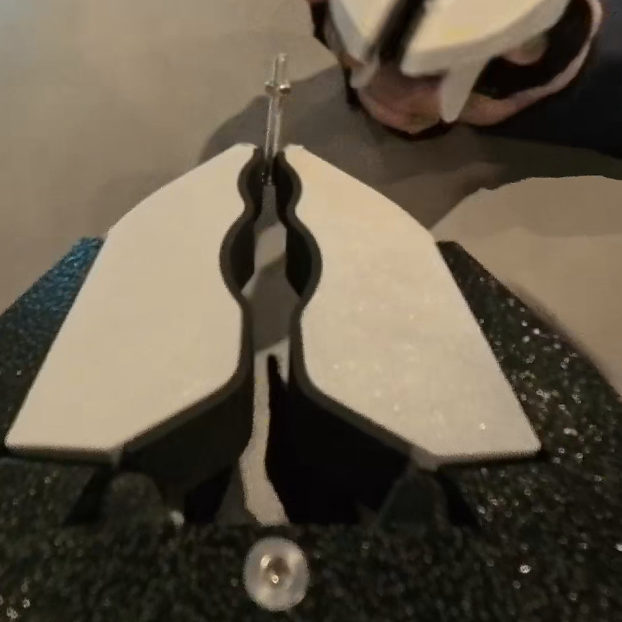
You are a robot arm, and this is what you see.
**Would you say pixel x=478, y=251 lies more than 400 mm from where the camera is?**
No.

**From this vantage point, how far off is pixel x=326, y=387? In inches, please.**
Depth: 3.0 in.

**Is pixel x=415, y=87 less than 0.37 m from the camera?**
Yes.

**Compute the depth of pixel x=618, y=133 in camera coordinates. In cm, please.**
I'd say 26.2 cm.

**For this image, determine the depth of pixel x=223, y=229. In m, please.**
It's roughly 0.096 m from the lens.

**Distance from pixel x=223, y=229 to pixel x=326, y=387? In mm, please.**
Close to 36 mm.

